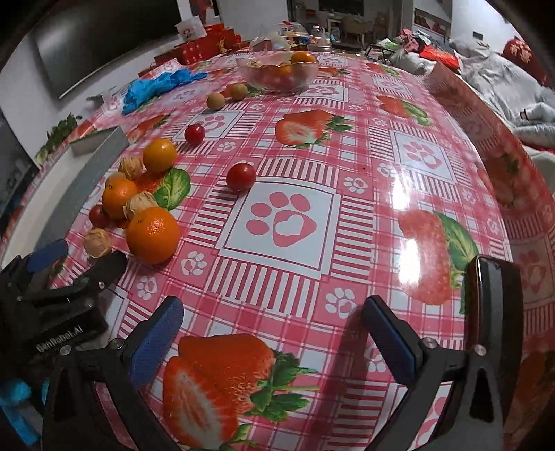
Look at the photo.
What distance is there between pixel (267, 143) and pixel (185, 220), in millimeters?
107
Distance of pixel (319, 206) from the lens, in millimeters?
150
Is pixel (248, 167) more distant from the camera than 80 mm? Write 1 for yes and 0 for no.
1
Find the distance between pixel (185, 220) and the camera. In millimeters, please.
156
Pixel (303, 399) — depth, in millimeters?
89
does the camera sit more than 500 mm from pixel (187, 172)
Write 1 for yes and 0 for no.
0
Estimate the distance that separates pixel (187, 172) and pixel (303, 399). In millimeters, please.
202
